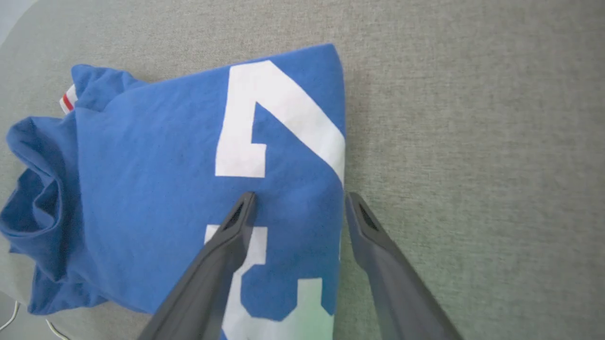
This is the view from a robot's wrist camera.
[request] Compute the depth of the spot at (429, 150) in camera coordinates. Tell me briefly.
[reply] The spot at (429, 150) is at a depth of 4.5 inches.
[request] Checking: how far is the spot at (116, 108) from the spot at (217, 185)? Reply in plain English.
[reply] Straight-line distance, the spot at (116, 108) to the spot at (217, 185): 3.8 inches.
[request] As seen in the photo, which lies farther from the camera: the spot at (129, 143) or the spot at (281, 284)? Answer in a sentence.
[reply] Of the spot at (129, 143) and the spot at (281, 284), the more distant from the viewpoint is the spot at (129, 143).
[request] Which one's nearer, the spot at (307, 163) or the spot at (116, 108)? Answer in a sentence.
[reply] Out of the spot at (307, 163) and the spot at (116, 108), closest to the camera is the spot at (307, 163).
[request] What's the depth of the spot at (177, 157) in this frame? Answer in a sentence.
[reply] Judging by eye, the spot at (177, 157) is 4.7 inches from the camera.
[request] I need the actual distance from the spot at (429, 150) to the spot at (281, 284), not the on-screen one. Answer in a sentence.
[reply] The estimated distance from the spot at (281, 284) to the spot at (429, 150) is 3.8 inches.
